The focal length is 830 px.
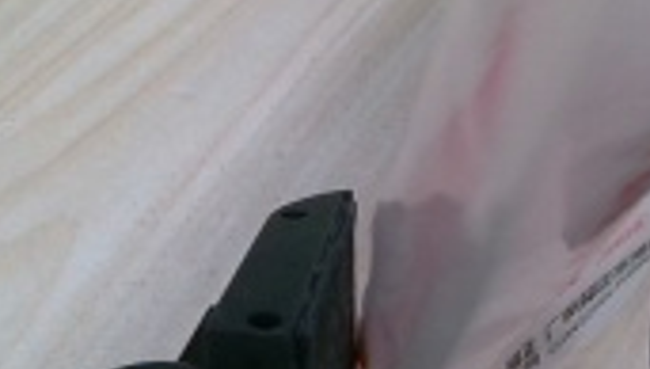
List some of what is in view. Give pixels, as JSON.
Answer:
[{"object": "pouch", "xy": [545, 321]}]

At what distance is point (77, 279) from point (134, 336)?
0.018 metres

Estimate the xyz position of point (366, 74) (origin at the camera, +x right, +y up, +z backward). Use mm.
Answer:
(11, 27, -207)

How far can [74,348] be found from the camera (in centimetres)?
17.4

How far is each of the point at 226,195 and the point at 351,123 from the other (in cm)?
3.4

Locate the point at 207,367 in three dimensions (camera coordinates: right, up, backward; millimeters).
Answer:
(-11, -18, -81)

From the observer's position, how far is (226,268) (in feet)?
0.597

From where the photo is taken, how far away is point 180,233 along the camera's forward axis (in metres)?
0.186

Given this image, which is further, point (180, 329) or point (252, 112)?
point (252, 112)

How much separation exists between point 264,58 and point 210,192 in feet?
0.127

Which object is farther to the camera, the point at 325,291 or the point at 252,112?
the point at 252,112

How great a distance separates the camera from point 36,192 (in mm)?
192

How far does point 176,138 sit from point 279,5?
4.6cm

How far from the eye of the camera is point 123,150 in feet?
0.648

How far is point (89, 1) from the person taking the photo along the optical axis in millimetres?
219

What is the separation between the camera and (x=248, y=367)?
0.261 feet

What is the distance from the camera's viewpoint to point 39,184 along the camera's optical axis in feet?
0.634

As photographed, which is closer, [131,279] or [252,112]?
[131,279]
